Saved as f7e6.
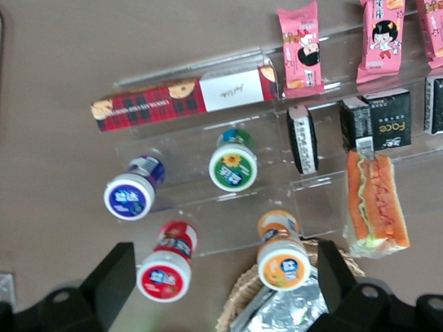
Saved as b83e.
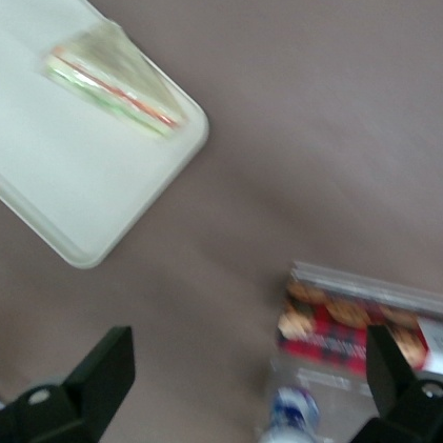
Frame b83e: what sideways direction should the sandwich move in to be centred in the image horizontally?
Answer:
right
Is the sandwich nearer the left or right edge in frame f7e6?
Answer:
right
